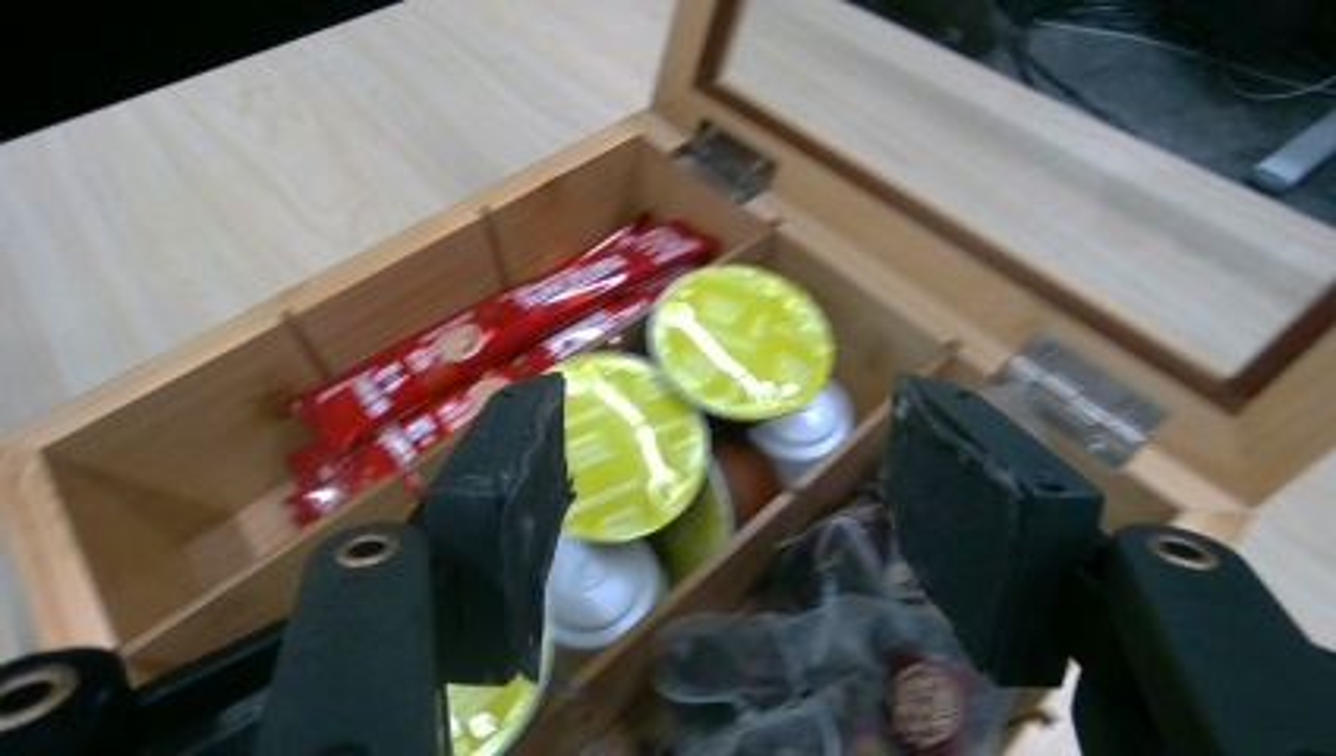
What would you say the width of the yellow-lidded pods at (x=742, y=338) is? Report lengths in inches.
Around 2.2 in, I'd say.
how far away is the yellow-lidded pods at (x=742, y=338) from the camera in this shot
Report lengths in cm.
19.8 cm, roughly.
